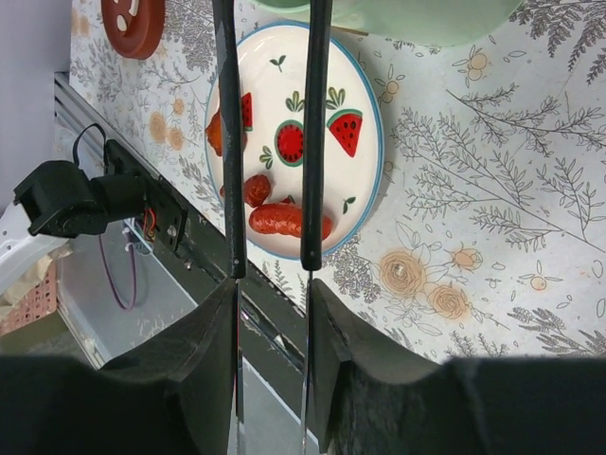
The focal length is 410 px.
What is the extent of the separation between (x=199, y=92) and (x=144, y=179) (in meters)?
0.165

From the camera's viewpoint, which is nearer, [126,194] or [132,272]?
[126,194]

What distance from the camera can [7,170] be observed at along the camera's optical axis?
28.04 inches

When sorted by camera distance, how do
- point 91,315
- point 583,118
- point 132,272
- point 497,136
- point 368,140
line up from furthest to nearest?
point 91,315
point 132,272
point 368,140
point 497,136
point 583,118

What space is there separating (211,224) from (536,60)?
35.7 cm

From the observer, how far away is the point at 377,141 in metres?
0.308

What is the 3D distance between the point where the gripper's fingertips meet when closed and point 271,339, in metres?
0.330

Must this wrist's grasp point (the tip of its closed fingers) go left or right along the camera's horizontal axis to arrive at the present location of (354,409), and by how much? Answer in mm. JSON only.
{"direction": "right", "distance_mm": 18}

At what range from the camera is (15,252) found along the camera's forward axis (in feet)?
1.506

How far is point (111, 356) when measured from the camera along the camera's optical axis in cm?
79.8

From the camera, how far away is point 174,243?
53.4 centimetres

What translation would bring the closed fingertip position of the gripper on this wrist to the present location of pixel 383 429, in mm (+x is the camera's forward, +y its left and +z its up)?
(-95, -21, -6)

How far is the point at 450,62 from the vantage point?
0.281 metres

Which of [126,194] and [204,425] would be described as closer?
[204,425]

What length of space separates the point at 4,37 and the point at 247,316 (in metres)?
0.567

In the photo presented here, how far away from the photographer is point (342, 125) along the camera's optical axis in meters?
0.335

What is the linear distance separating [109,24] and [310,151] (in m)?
0.510

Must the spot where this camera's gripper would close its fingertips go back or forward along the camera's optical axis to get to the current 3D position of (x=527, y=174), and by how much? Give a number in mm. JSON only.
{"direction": "forward", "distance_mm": 119}

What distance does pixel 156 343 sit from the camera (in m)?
0.082

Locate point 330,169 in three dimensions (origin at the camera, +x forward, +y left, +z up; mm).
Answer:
(351, -23, 49)

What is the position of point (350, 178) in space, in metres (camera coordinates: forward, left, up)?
(0.341, -0.039, 0.040)

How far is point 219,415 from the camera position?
0.087m

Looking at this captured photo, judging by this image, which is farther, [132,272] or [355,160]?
[132,272]

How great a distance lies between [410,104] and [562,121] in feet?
0.317

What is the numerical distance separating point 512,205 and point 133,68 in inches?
18.58

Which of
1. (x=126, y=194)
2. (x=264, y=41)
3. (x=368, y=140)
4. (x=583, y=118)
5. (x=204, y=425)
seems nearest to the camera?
(x=204, y=425)

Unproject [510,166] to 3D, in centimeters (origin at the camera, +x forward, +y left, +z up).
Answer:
(27.3, -13.4, 3.9)
